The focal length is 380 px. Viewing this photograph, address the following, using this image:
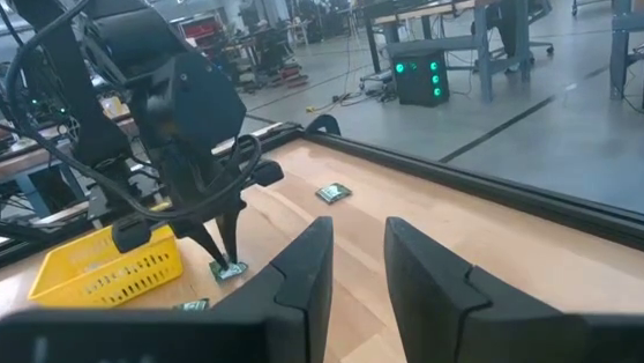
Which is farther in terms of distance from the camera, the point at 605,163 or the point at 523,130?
the point at 523,130

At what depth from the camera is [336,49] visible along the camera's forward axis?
4.388 metres

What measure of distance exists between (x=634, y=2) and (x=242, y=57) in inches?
138.18

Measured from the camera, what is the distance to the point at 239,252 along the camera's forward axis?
461 mm

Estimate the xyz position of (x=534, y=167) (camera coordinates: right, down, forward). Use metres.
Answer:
(1.191, -0.081, 2.060)

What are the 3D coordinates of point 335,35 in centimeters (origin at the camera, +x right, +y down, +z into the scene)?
(15.8, -172.3, 435.8)

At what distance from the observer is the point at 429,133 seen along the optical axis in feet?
9.283

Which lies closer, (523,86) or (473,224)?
(473,224)

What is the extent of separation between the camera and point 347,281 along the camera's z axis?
0.361m

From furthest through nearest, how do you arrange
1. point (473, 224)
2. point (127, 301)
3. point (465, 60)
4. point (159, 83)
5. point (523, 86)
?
1. point (465, 60)
2. point (523, 86)
3. point (127, 301)
4. point (473, 224)
5. point (159, 83)

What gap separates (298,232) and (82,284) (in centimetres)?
24.0

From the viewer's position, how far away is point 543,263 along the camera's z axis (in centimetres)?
31.4

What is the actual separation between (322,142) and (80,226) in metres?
0.464

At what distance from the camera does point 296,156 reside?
2.391 feet

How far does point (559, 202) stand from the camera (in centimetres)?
36.5

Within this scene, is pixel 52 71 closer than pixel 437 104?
Yes

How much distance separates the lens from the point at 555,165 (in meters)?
2.021

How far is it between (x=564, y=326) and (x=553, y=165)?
7.716ft

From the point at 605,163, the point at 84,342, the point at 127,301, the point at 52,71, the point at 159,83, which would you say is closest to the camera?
the point at 84,342

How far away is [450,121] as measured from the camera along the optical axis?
2942 mm

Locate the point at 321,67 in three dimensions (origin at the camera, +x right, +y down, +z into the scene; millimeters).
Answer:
(-5, -1349, 4392)

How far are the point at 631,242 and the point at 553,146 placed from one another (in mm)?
2247

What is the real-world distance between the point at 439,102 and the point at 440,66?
12.86 inches
